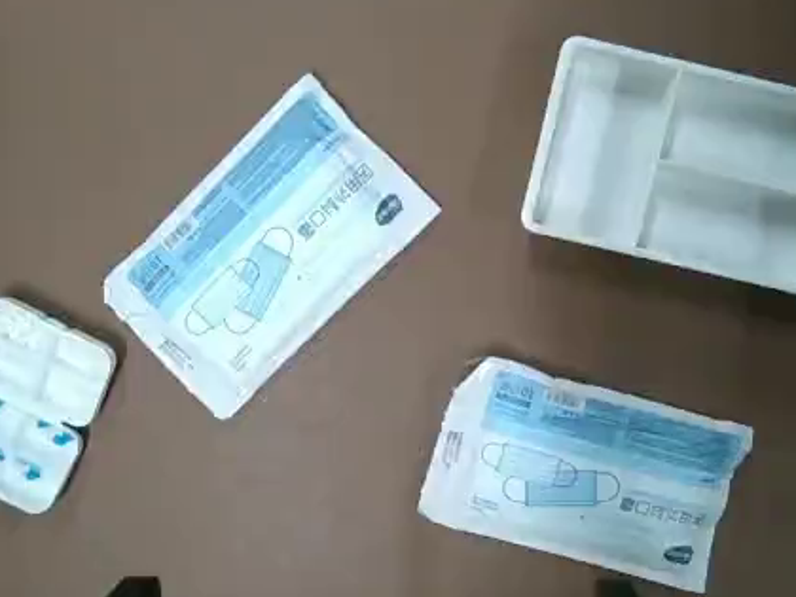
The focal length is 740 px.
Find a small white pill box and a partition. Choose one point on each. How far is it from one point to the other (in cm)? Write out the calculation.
Small white pill box: pixel (18, 402), depth: about 59.8 cm
Partition: pixel (700, 165), depth: about 57.0 cm
Gap across the image: about 57.8 cm
Depth gap = 59.8 - 57.0 = 2.8 cm
Distance = sqrt(gap across the image^2 + depth gap^2) = sqrt(57.8^2 + 2.8^2) = 57.9 cm
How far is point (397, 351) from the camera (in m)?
0.59
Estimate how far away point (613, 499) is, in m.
0.59
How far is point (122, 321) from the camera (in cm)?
59.5
